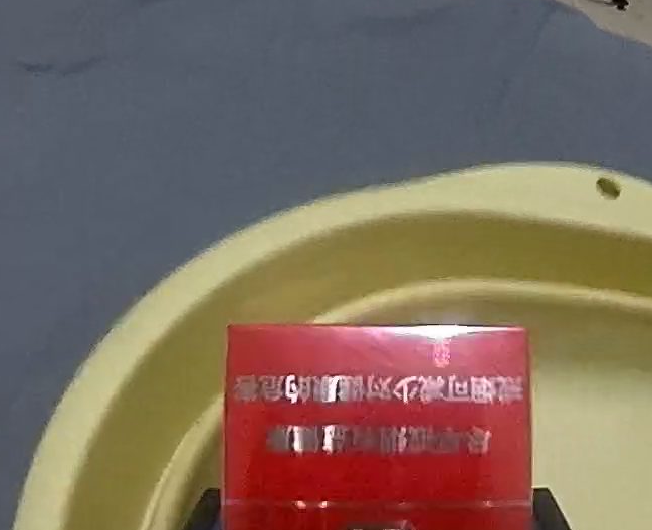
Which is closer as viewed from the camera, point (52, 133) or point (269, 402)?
point (269, 402)

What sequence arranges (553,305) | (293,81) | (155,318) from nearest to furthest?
(155,318) → (553,305) → (293,81)

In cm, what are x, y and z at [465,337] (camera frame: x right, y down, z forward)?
(2.3, 1.2, 10.2)

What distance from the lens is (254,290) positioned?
0.13 metres

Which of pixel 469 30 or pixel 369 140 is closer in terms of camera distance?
pixel 369 140

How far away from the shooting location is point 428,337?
10.2 centimetres

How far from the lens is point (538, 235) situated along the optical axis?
0.14 meters

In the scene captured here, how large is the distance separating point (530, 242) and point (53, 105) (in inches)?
6.48

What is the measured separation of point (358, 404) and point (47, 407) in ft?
0.29

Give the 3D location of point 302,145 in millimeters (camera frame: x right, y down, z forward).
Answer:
(-8, -38, 194)

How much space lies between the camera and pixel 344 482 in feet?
0.31

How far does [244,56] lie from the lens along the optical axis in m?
0.22

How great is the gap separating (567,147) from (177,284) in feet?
0.49

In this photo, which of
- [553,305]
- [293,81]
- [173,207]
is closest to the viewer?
[553,305]

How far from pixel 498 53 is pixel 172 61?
0.417 ft

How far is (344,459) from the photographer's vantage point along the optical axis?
0.10m

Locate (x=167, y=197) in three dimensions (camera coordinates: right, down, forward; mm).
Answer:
(-47, -21, 180)

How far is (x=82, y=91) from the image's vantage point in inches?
8.07

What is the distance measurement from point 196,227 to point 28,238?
2.03 inches

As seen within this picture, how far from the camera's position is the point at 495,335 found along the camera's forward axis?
0.10m

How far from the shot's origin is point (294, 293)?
136 mm

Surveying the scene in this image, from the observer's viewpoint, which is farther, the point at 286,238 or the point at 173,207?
the point at 173,207
